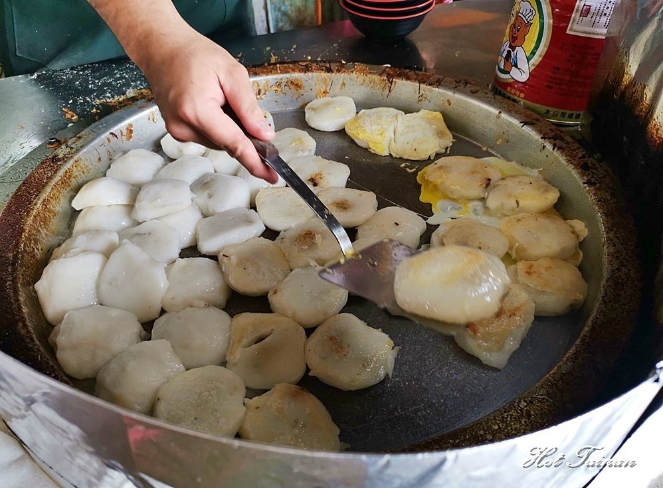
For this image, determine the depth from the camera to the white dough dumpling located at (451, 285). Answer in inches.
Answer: 22.7 inches.
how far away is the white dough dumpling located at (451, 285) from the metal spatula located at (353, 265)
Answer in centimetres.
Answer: 7.9 centimetres.
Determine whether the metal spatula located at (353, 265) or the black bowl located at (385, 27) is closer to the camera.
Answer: The metal spatula.
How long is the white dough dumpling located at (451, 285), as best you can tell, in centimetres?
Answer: 8.6 centimetres.
